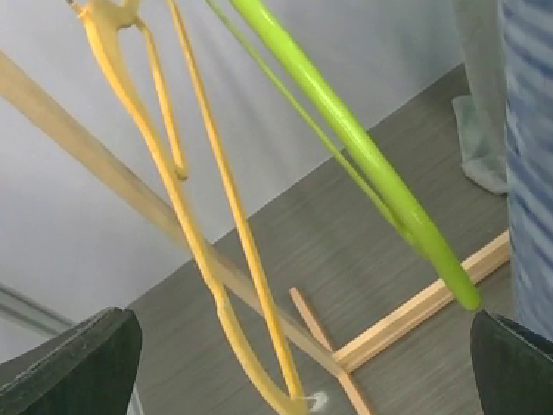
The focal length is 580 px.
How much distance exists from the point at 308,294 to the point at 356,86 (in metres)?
0.303

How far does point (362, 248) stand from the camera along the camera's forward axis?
0.783 metres

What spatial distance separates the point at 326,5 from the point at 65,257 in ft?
1.602

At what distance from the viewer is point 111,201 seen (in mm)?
796

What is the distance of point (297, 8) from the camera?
0.723 metres

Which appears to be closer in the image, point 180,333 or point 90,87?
point 90,87

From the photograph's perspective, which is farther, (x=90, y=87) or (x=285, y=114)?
(x=285, y=114)

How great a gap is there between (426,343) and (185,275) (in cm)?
40.4

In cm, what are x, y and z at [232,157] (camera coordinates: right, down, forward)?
(-6.1, -6.9, 82.7)

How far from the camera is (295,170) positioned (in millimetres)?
891

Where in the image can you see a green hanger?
[331,127]

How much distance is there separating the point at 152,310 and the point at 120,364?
0.788 metres

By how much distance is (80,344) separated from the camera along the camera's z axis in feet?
0.381

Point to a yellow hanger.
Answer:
(220, 231)

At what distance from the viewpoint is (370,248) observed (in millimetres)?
776

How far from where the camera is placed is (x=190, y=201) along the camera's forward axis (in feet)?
2.785

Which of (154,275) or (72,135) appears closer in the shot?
(72,135)

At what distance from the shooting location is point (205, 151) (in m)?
0.804

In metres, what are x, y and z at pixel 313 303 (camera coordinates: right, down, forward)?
(0.050, 0.129, 0.772)
